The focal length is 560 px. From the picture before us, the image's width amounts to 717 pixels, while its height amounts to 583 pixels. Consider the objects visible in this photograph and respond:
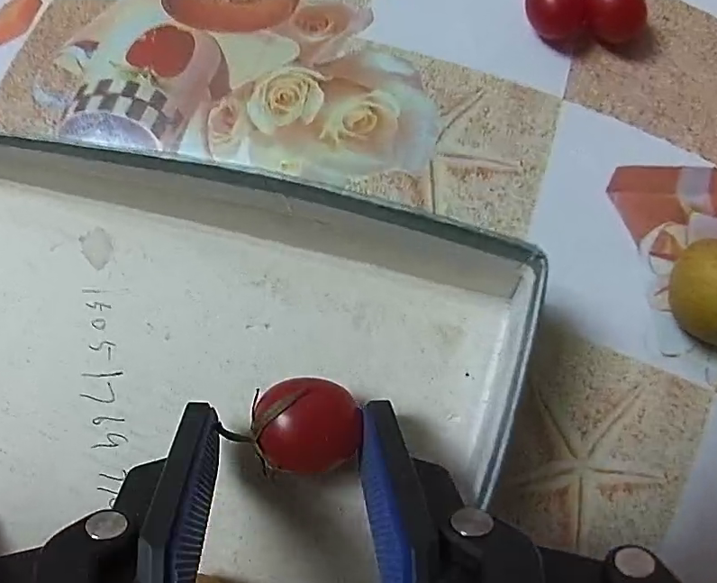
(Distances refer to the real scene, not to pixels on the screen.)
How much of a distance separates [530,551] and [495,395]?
0.055 m

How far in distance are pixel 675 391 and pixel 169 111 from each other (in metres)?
0.167

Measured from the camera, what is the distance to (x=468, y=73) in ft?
0.494

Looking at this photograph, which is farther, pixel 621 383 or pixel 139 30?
pixel 139 30

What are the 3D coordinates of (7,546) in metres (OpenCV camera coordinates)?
(-0.103, 0.079, 0.130)

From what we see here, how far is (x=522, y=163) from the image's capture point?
14.3 cm

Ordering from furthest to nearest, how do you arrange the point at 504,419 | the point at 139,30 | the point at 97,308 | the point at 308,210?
the point at 139,30, the point at 97,308, the point at 308,210, the point at 504,419

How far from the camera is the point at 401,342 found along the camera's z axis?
0.135 m

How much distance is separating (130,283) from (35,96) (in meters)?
0.090

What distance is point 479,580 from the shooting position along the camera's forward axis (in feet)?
0.228

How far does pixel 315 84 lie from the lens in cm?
15.5

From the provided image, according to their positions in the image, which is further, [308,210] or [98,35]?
[98,35]

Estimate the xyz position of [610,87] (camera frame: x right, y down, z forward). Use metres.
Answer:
(0.077, -0.059, 0.146)

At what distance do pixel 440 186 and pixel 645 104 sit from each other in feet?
0.232

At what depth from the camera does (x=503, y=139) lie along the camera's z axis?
145 millimetres

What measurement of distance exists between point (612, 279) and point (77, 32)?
0.652 ft

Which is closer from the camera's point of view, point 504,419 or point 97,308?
point 504,419

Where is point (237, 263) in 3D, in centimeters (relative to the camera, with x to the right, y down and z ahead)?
(-3.2, -0.7, 14.3)

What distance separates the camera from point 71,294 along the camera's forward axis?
0.478ft

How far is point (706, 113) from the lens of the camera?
0.462 ft

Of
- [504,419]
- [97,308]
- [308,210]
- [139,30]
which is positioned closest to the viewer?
[504,419]

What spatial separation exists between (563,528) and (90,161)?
151mm

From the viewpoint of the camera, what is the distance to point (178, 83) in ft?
0.526
